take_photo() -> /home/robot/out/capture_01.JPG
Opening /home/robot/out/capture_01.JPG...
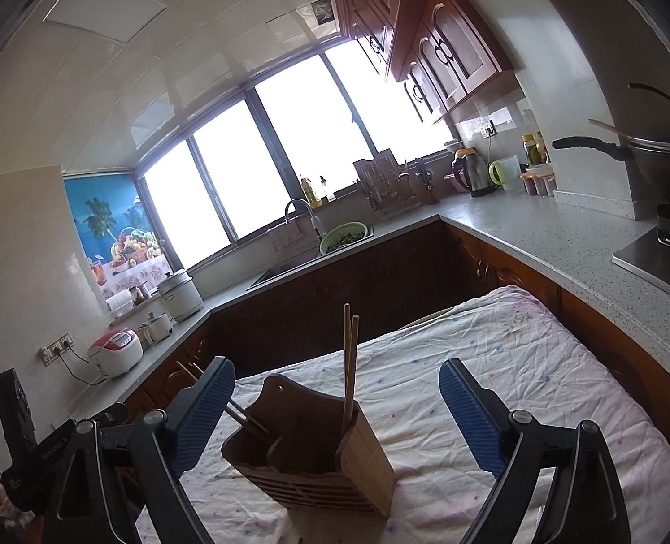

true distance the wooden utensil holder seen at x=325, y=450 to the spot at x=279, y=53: 2.32 meters
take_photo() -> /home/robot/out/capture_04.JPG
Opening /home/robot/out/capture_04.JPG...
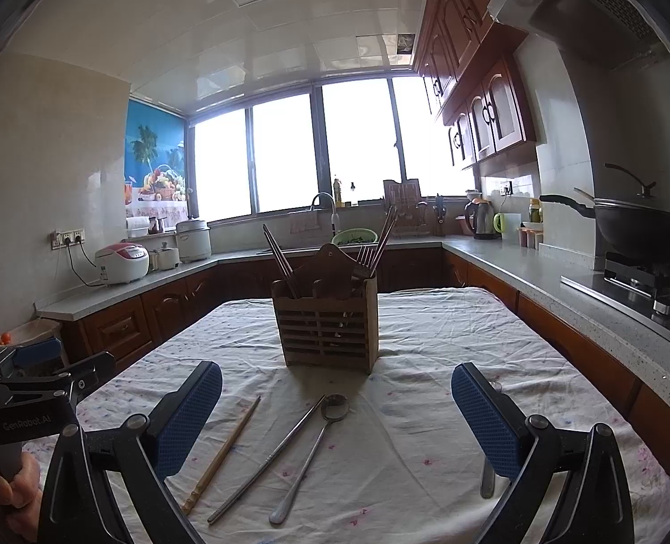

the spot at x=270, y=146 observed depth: 2.30 meters
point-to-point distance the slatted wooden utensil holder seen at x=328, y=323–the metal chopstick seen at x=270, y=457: 0.21 meters
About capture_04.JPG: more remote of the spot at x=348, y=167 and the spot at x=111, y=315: the spot at x=348, y=167
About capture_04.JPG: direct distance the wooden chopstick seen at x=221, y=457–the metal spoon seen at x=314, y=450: 0.10 meters
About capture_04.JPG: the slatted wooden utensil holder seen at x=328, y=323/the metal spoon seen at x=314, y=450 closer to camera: the metal spoon
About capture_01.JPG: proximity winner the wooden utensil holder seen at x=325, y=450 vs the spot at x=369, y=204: the wooden utensil holder seen at x=325, y=450
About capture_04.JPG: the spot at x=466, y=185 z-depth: 2.06 meters
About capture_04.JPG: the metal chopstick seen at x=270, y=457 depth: 0.23 meters
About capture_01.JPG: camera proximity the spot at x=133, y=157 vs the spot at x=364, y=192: the spot at x=364, y=192
